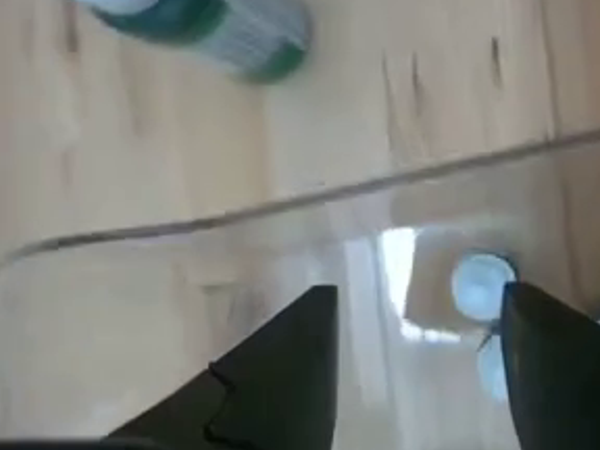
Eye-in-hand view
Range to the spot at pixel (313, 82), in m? 0.235 meters
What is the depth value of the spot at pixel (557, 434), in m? 0.081 meters
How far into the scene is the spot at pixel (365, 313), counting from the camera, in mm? 230 millimeters
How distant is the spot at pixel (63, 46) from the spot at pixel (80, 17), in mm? 13 millimeters
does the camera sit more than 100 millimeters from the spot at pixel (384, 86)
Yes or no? Yes
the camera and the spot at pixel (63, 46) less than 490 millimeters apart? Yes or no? Yes
